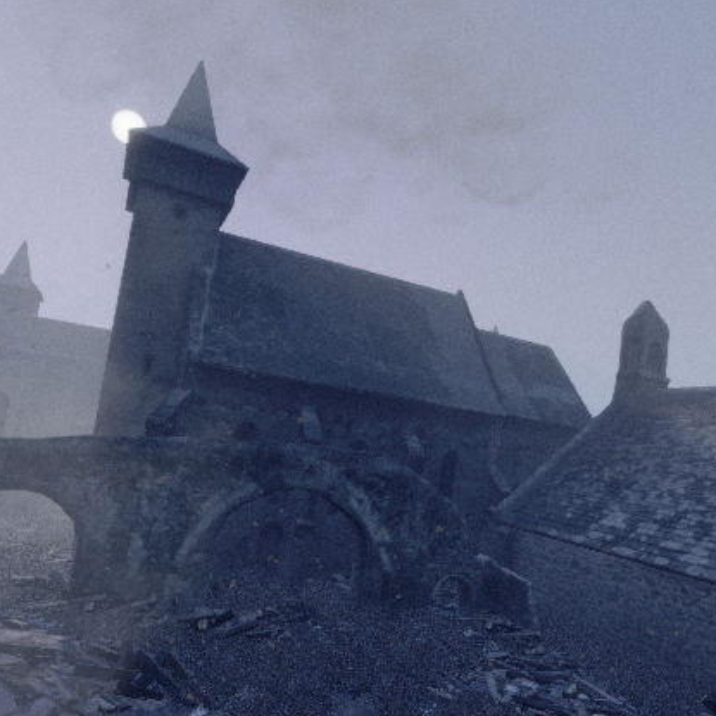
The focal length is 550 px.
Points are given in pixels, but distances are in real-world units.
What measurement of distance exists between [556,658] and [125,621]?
10767 mm

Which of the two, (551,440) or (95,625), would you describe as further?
(551,440)

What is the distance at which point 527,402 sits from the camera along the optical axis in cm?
2556

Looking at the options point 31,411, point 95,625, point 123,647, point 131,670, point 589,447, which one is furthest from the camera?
point 31,411

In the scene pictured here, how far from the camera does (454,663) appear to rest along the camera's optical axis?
13041 millimetres

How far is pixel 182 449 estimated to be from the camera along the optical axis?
14.9 m

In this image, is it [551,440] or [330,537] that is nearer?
[330,537]

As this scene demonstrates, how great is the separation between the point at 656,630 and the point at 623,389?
11736 mm

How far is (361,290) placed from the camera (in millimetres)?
25556

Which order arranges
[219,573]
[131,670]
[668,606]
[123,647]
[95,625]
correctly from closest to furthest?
[131,670]
[123,647]
[95,625]
[668,606]
[219,573]

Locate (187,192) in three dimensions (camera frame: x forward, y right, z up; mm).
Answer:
(21942, -6520, 6278)

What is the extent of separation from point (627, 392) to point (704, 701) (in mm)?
14523

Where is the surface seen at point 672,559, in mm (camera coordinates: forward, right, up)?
(14684, 8739, -5641)

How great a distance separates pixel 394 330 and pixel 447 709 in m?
16.5

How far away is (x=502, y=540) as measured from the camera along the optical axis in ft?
67.5

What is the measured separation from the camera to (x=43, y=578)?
48.2 feet

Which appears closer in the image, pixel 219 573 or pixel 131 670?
pixel 131 670

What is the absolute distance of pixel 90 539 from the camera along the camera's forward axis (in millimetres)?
13802

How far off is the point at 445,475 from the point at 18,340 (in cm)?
4524

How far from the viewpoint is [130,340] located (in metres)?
20.6

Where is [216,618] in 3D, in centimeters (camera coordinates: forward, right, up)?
(1325, -343, -639)

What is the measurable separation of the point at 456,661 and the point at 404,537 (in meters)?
4.10

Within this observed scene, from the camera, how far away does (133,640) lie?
11497 millimetres
